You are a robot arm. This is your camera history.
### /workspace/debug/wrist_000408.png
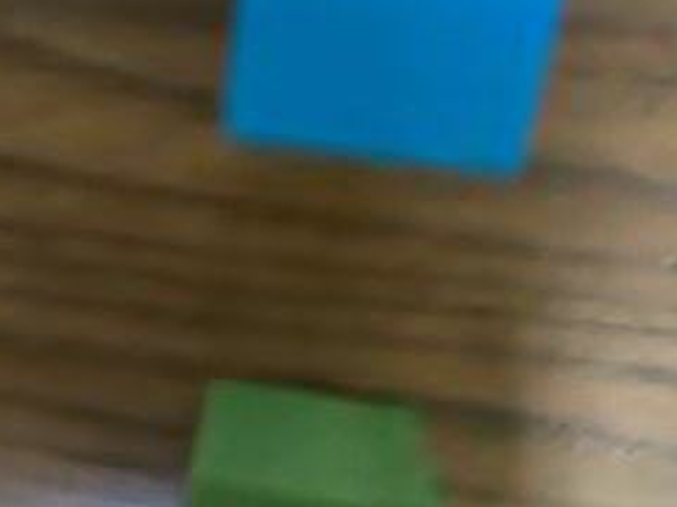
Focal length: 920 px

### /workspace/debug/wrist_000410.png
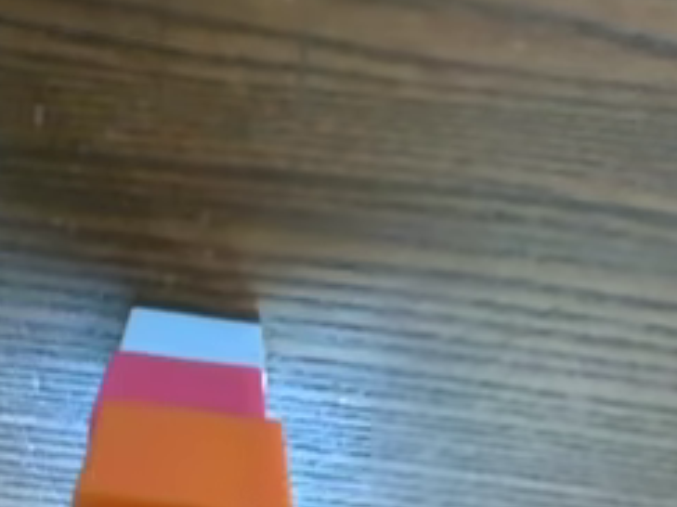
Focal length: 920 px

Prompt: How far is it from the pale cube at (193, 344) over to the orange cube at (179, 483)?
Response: Approximately 5.3 cm.

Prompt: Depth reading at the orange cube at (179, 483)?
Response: Approximately 10.8 cm.

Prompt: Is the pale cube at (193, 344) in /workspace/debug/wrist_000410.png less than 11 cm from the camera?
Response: Nope.

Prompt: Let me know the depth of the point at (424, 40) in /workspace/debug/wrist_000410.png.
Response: Approximately 16.9 cm.

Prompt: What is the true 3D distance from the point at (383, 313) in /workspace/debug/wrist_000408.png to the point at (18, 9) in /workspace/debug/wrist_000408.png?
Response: Approximately 5.5 cm.

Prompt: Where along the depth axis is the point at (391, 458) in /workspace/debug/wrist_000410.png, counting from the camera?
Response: Approximately 18.8 cm.

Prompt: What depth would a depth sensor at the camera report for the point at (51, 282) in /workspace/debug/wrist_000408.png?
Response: Approximately 10.9 cm.

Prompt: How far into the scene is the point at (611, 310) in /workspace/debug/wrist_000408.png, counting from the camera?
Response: Approximately 11.5 cm.

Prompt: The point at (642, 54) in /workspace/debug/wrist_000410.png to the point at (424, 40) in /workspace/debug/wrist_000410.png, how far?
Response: Approximately 3.8 cm.

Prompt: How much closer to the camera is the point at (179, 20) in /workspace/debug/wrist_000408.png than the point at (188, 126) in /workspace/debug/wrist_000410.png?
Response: 6.3 cm.

